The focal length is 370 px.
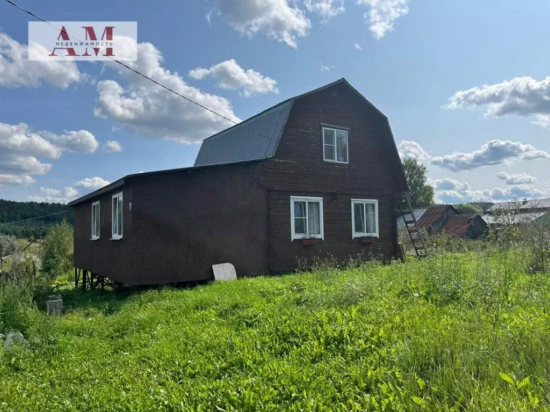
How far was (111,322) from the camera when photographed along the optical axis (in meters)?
6.98

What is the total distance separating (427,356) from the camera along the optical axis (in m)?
3.58

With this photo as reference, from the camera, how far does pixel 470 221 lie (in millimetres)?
35344

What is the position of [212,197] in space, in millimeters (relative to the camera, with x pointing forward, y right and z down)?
(11164, -1856, -249)

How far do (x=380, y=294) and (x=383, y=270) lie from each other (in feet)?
9.46

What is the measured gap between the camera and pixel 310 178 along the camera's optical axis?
13.1 metres

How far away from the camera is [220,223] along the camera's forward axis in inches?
444

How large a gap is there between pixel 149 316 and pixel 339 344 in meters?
3.82

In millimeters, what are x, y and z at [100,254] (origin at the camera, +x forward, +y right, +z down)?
(13383, -6270, 1743)

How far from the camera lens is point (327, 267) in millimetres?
10164

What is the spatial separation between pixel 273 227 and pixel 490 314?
26.3ft

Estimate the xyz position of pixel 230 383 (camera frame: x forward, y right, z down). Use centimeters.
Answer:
(375, -45, 178)

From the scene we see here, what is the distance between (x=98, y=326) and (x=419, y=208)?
128 feet

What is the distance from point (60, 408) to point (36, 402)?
404 millimetres

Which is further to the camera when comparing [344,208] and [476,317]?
[344,208]

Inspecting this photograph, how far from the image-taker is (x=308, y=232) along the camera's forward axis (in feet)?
42.8

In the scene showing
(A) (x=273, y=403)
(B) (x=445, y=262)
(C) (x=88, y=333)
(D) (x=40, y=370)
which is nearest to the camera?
(A) (x=273, y=403)

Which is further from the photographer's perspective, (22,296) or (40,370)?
(22,296)

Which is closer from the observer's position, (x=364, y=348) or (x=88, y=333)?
(x=364, y=348)

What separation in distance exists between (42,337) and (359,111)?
495 inches

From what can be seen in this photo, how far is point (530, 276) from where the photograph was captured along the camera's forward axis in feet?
23.5

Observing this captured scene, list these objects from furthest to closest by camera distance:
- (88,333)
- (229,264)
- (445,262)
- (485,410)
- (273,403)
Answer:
(229,264) > (445,262) > (88,333) > (273,403) > (485,410)

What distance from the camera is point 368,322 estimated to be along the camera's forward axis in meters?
4.83
